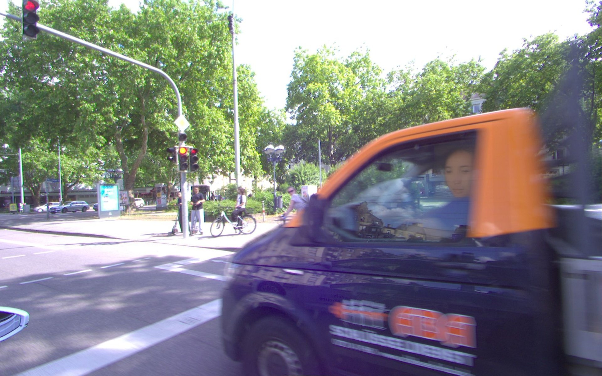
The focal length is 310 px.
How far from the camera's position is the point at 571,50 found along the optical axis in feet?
3.99

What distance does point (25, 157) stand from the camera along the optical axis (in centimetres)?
4462

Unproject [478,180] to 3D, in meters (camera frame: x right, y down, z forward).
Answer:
(0.94, -0.07, 1.63)

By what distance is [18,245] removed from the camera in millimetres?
10783

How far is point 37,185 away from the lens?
56442 mm

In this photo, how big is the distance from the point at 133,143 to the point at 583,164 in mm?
43715

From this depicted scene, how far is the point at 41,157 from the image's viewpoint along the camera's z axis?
47922mm

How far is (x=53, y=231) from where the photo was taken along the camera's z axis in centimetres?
1552

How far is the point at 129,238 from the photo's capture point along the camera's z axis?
1168cm

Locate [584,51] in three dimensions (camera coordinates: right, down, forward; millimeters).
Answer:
(1106, -535, 1200)

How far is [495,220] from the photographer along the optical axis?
144 cm

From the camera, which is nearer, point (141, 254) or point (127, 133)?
point (141, 254)

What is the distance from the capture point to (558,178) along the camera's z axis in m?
1.53

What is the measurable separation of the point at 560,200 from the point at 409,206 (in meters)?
0.69

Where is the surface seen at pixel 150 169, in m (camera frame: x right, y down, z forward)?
(-33.35, -5.25, 68.17)

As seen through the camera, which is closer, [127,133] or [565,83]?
[565,83]

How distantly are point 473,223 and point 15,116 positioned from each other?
30089 mm

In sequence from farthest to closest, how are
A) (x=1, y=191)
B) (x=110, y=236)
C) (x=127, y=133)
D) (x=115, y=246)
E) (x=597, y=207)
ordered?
1. (x=1, y=191)
2. (x=127, y=133)
3. (x=110, y=236)
4. (x=115, y=246)
5. (x=597, y=207)

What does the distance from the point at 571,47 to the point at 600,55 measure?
0.15 meters

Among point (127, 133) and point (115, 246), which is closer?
point (115, 246)

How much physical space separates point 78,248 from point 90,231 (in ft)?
17.1

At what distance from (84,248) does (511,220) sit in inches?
448

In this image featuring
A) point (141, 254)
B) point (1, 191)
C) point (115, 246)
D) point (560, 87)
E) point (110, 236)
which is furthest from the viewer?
point (1, 191)
